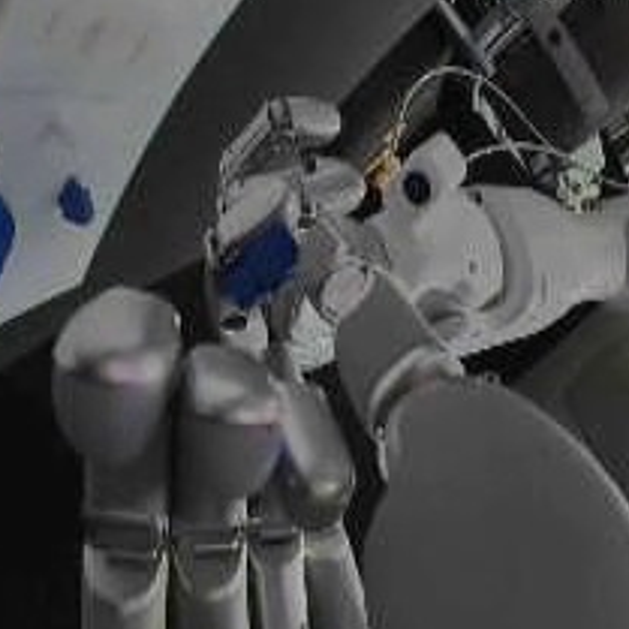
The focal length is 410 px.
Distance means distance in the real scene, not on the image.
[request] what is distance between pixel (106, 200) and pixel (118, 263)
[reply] 120 mm
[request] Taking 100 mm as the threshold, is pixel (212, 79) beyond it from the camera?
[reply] yes
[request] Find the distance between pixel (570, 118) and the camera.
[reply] 990 mm
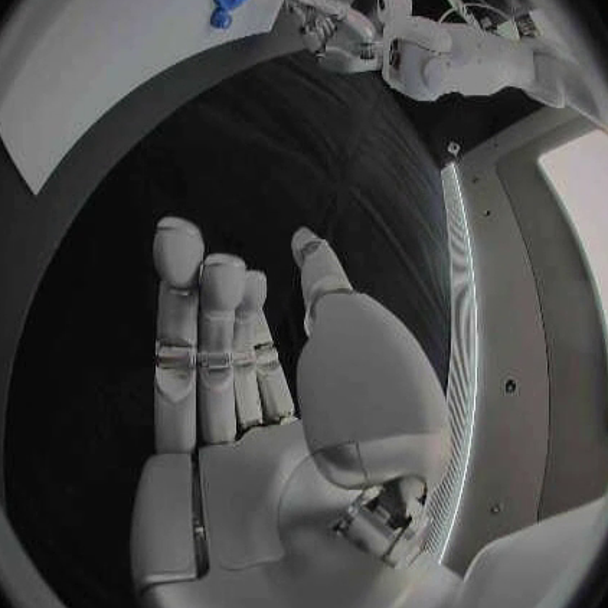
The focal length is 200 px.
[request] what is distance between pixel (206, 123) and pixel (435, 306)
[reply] 1579 mm
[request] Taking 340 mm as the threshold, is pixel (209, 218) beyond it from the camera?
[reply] yes
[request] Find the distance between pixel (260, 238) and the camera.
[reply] 642 mm
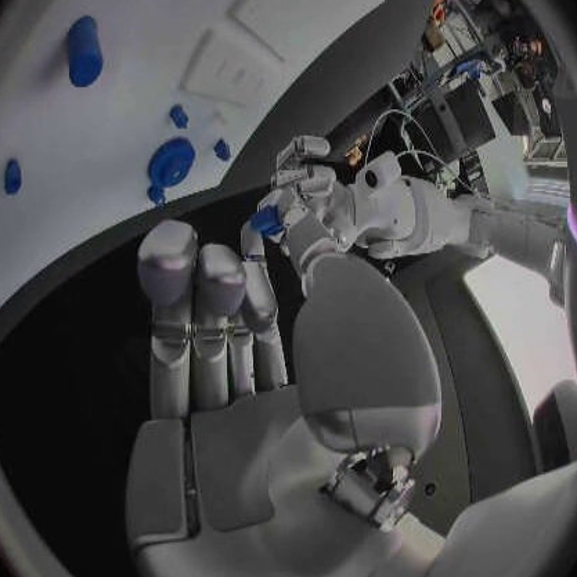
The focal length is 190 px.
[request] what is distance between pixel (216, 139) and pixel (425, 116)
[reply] 1245 mm
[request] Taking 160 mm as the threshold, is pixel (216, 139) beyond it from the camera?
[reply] yes
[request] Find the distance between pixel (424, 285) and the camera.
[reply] 2019 mm
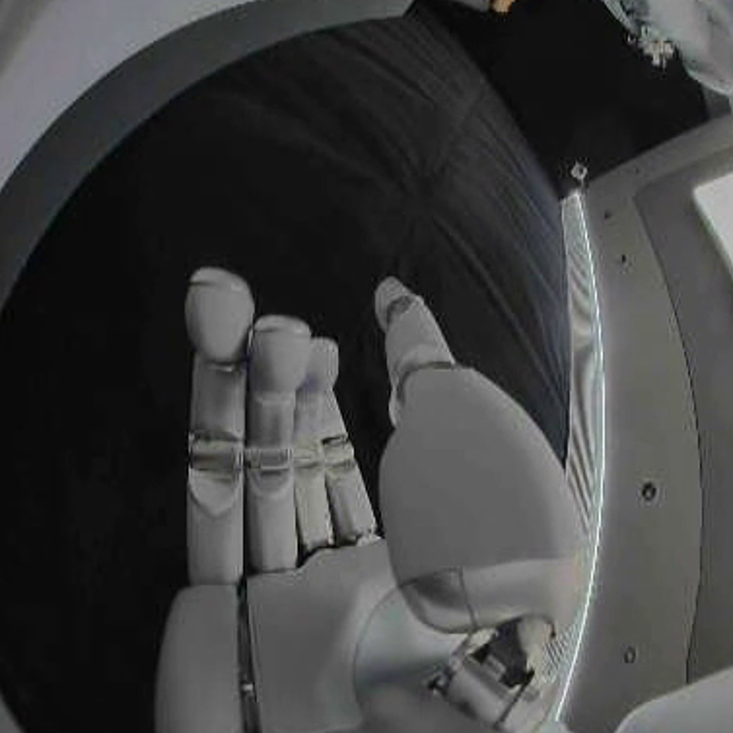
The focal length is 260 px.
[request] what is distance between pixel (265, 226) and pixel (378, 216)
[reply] 356 mm
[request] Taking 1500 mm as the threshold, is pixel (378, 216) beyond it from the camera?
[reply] no
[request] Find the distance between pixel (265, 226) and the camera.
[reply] 601 mm
